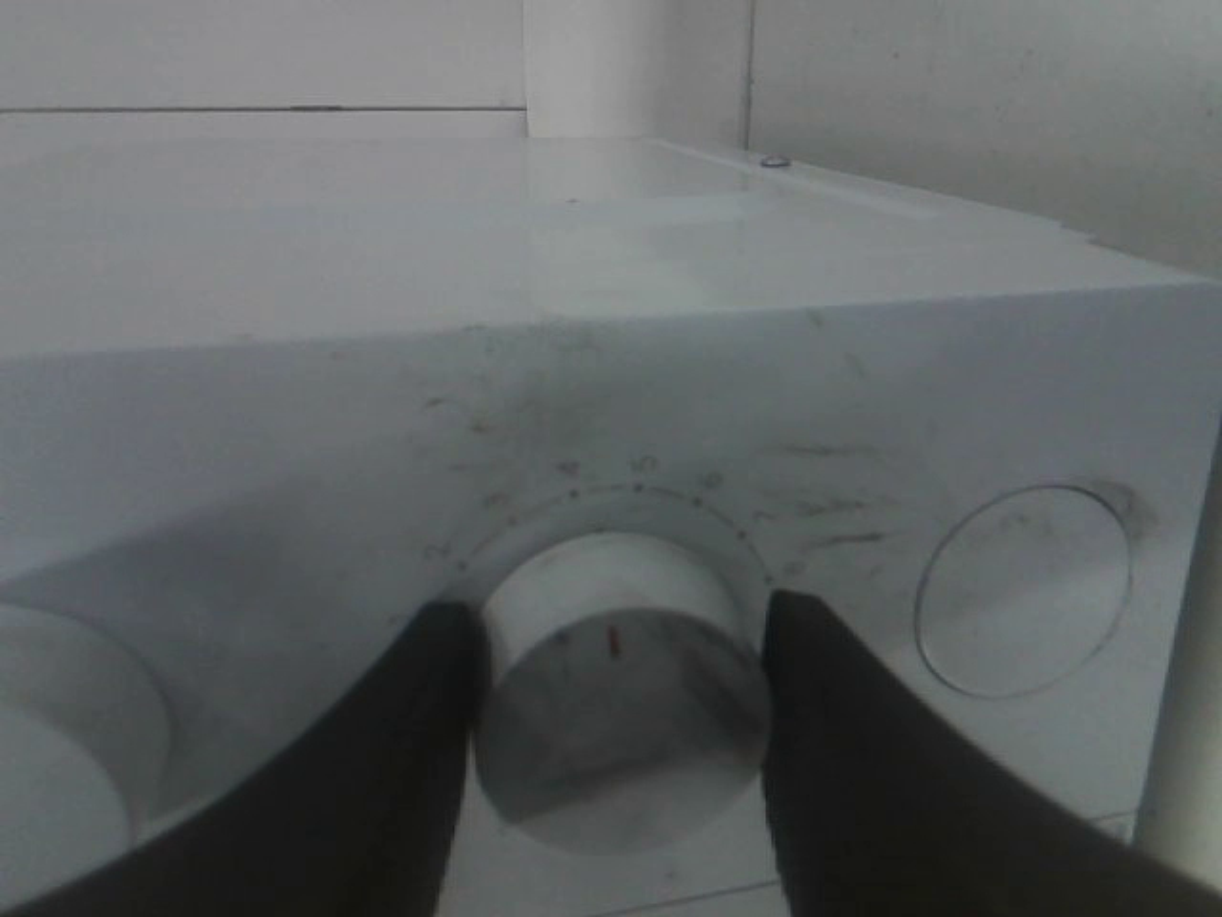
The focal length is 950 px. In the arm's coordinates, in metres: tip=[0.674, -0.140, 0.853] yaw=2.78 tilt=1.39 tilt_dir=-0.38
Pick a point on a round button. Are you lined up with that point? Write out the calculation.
Round button: pixel (1024, 591)
Where the gripper would land, going straight down: (611, 669)
Error right in the picture ≈ -0.009 m (measured in the arm's xy plane; from this camera angle, the point appears right of the landing spot)
Error up in the picture ≈ 0.000 m
Picture right, in the arm's axes = (cos(yaw), sin(yaw)) = (cos(2.78), sin(2.78)) = (-0.935, 0.354)
Picture up, in the arm's axes = (-sin(yaw), cos(yaw)) = (-0.354, -0.935)
Move = error right · picture right + error up · picture up = -0.009 · (-0.935, 0.354) + 0.000 · (-0.354, -0.935) = (0.008, -0.003) m
Goal = tip + move = (0.674, -0.140) + (0.008, -0.003) = (0.682, -0.143) m
Distance to move = √(0.008² + (-0.003)²) = 0.009 m
Lined up (within 0.02 m)? 0.009 < 0.02, so yes
